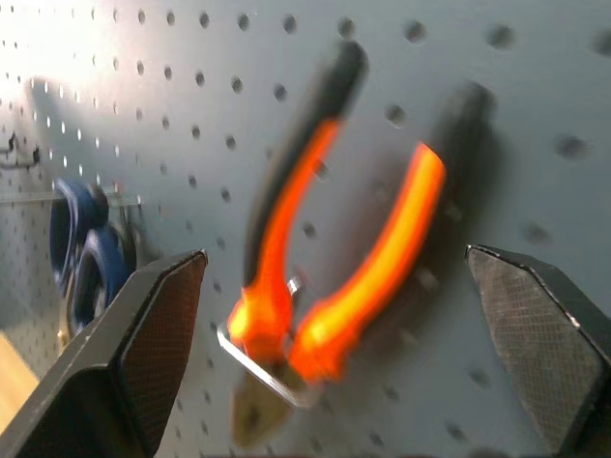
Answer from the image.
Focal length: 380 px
Prompt: What is the depth value of the point at (284, 198)? Report lengths in cm.
Response: about 11.2 cm

Prompt: Which one is farther, camera-wise: the point at (25, 291) or the point at (342, 441)?
Response: the point at (25, 291)

Prompt: Distance of the point at (25, 291) relative to the point at (284, 198)? Report lengths in cm.
Response: about 40.7 cm

Prompt: Report the depth value at the point at (538, 300). Report lengths in cm.
Response: about 7.4 cm

Prompt: Could you check which is nearer to the camera, the point at (96, 200) or the point at (447, 431)?
Response: the point at (447, 431)

Prompt: depth of the point at (304, 13)
Report lengths in cm.
Response: about 13.8 cm

